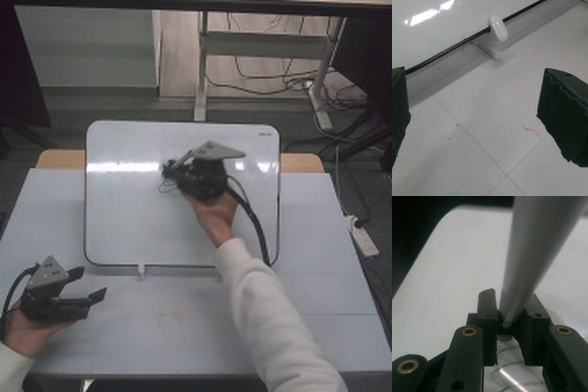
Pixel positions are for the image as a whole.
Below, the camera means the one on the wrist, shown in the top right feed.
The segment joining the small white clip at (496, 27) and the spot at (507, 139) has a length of 9 cm.
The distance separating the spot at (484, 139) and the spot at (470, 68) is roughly 7 cm.
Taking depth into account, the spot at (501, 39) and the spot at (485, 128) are 8 cm apart.
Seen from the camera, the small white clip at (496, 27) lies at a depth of 18 cm.
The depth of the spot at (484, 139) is 16 cm.
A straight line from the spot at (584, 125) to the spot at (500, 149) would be 8 cm long.
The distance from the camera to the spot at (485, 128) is 16 cm.
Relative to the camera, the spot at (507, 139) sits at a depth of 16 cm.
